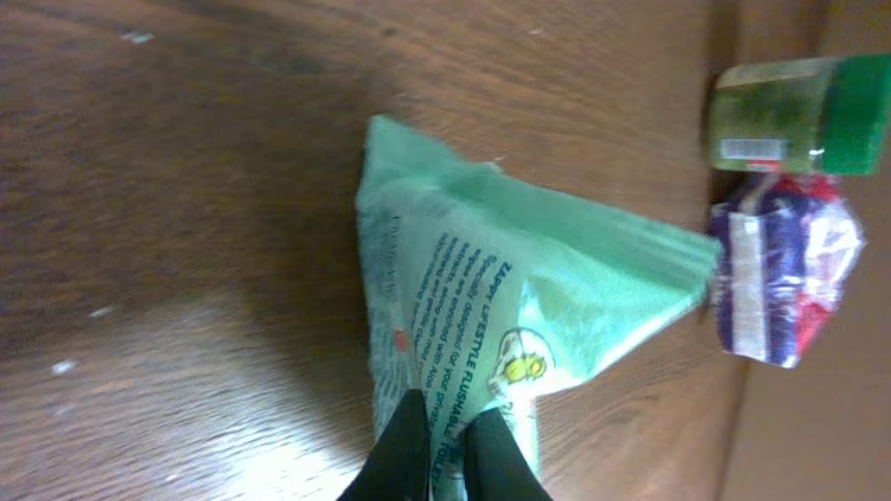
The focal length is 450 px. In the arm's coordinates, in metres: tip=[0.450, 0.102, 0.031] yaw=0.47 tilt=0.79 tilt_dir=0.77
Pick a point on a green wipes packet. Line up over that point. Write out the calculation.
Green wipes packet: at (471, 228)
Spot straight below the gripper: (341, 355)
Offset right in the image ≈ 0.008 m
Offset up in the image ≈ 0.038 m
Image right, in the arm's axes = (cos(yaw), sin(yaw)) = (cos(0.47), sin(0.47)) = (0.892, 0.453)
Image up, in the arm's axes = (-sin(yaw), cos(yaw)) = (-0.453, 0.892)
Move = offset right × image right + offset up × image up = 0.008 × (0.892, 0.453) + 0.038 × (-0.453, 0.892) = (-0.010, 0.038) m
Target = tip + move = (0.450, 0.102) + (-0.010, 0.038) = (0.440, 0.140) m
Length of the move = √((-0.010)² + 0.038²) = 0.039 m
Lined up already (within 0.02 m)? 0.039 ≥ 0.02, so no
